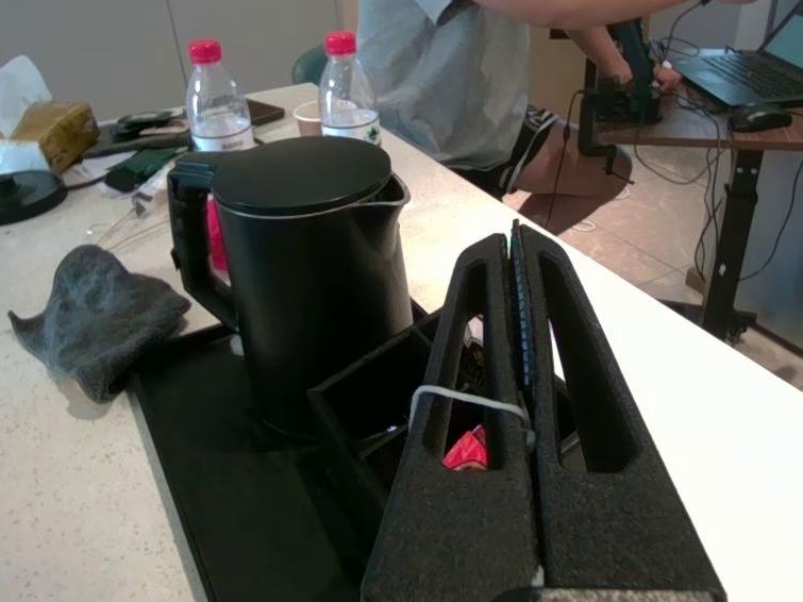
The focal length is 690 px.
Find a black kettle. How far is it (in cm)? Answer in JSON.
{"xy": [312, 196], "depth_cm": 41.8}
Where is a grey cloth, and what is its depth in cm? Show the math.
Location: (114, 313)
Opposite edges: (49, 367), (135, 275)
Size in pixels = sqrt((135 - 49)^2 + (367 - 275)^2) = 126 px
Physical size: about 11.1 cm
Depth = focal length * physical size / size in pixels = 690 * 11.1 / 126 = 60.8 cm
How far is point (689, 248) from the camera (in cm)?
215.0
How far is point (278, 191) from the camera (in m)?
0.43
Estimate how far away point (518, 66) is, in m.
1.29
